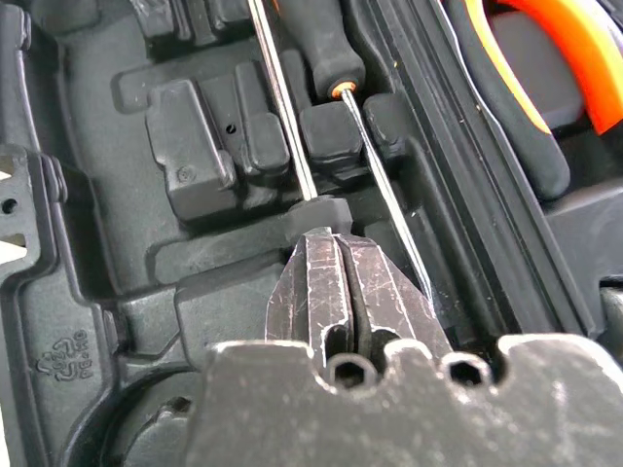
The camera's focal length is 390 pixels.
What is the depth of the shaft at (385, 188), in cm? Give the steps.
True span ≈ 7.7 cm
Edge pixels: (344, 90), (433, 302)
Span in pixels = √((433 − 344)² + (302 − 90)²) = 230 px
Depth = focal length × true span ÷ span in pixels = 390 × 7.7 ÷ 230 = 13.1 cm
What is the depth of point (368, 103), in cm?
12.9
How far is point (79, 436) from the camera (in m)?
0.106
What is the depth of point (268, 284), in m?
0.113
